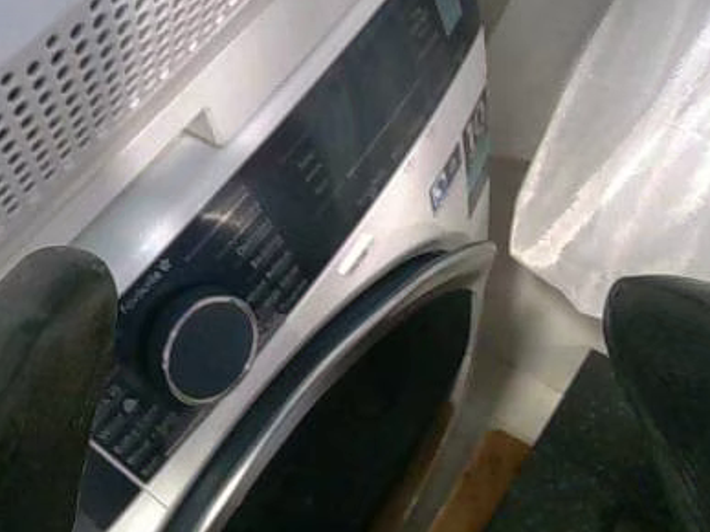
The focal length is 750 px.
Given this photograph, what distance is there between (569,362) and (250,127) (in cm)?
88.0

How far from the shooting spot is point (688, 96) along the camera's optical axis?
1.475 ft

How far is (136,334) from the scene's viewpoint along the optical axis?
295mm

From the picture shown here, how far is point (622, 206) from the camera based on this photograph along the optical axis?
0.528 metres

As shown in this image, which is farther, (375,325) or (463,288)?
(463,288)

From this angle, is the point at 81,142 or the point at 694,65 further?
the point at 694,65

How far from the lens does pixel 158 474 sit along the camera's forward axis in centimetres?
32.7

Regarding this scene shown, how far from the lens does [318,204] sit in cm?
36.4

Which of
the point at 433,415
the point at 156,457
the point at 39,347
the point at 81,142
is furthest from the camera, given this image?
the point at 433,415

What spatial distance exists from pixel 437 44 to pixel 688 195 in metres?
0.203

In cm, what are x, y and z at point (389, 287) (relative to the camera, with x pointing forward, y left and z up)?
(44.0, -2.0, -1.1)

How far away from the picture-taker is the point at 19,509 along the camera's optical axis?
0.220ft

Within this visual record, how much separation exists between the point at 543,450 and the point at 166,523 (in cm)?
71.1

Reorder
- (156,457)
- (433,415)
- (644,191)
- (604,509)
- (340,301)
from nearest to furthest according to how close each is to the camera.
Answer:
(156,457), (340,301), (644,191), (433,415), (604,509)

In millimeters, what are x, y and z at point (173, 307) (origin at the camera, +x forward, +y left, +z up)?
(301, 74, -16)

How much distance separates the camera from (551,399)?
1.125m

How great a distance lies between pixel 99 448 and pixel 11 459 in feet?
0.823

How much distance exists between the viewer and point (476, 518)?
0.964m

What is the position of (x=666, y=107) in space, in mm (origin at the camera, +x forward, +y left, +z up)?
(461, -188, 97)

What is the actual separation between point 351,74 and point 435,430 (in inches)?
16.15

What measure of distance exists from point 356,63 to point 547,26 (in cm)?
18.9

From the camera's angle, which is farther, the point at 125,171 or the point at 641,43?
the point at 641,43

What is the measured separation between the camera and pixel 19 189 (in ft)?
0.699
